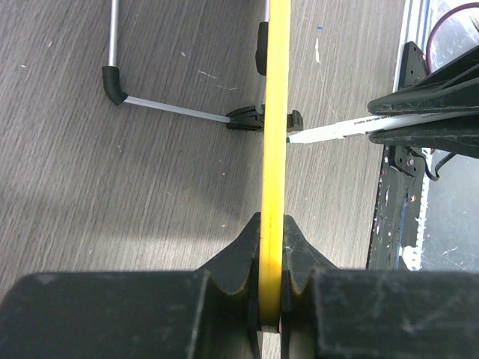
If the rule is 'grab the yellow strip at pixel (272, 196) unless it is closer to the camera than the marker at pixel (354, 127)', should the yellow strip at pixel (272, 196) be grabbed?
No
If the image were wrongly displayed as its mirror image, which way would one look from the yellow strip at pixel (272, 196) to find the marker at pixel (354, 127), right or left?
Left
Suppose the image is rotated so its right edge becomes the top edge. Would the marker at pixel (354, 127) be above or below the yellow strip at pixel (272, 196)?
Above
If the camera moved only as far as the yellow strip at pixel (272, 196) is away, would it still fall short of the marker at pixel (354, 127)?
Yes
